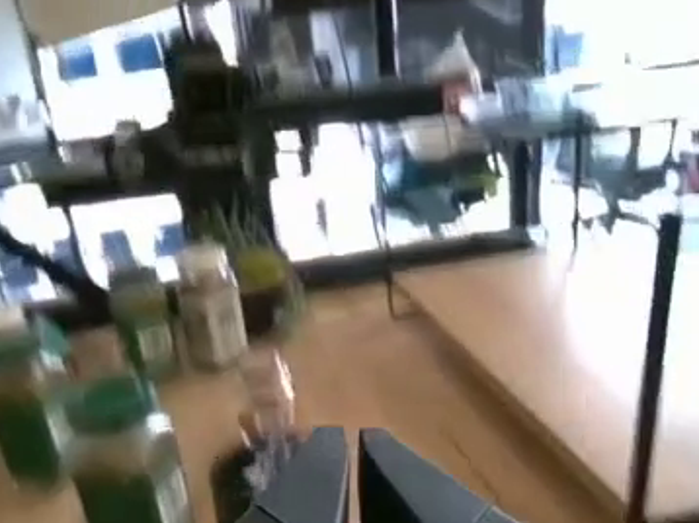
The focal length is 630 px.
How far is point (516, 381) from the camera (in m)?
0.40
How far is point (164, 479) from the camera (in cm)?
32.1
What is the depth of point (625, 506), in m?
0.28
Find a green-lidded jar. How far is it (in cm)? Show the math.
Pixel: (122, 457)
Edge pixels: (79, 492), (182, 468)
Apparent size = sqrt((182 - 79)^2 + (492 - 468)^2) = 106 px
Real size: about 5.2 cm
Distance from the camera = focal length * real size / apparent size = 630 * 5.2 / 106 = 30.9 cm
